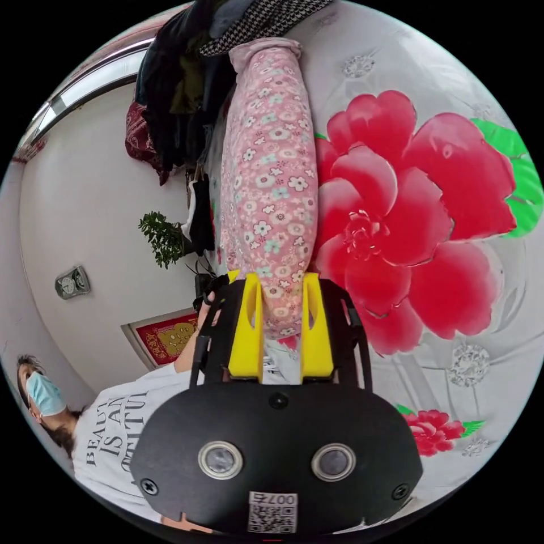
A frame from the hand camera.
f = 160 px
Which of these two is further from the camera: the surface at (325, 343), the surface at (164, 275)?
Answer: the surface at (164, 275)
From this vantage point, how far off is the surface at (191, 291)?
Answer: about 132.2 centimeters
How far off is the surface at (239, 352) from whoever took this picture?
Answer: about 6.6 centimeters
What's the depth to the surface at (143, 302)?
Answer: about 112.2 centimeters
